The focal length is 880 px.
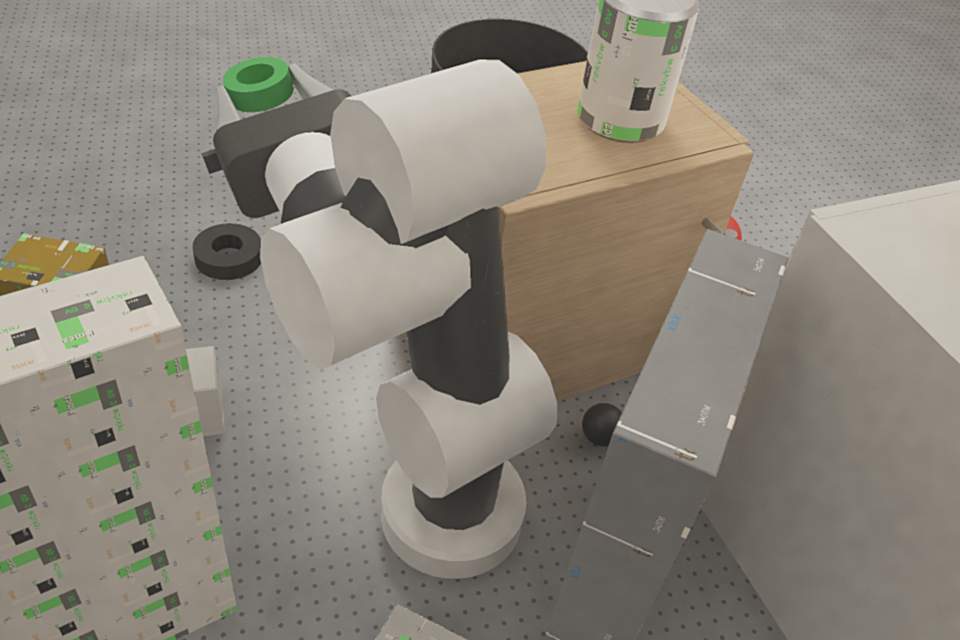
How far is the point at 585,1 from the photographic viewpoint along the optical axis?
1471 millimetres

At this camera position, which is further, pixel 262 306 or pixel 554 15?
pixel 554 15

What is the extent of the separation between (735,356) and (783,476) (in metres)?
0.191

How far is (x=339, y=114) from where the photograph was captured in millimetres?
517

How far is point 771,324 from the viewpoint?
24.93 inches

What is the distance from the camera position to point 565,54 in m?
1.142

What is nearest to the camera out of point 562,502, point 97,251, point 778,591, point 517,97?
point 517,97

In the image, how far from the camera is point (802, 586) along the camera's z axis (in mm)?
661

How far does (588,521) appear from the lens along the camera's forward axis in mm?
518

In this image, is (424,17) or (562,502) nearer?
(562,502)

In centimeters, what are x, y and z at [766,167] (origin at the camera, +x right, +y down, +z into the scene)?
(38.0, -20.3, 116.8)

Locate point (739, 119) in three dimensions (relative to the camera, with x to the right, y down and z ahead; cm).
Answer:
(36.8, -28.5, 124.9)

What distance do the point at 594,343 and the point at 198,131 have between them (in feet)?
1.972

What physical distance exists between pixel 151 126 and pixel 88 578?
703 mm

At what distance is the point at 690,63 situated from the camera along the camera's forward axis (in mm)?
1353

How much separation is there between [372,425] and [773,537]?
354 millimetres

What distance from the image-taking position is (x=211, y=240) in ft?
3.043
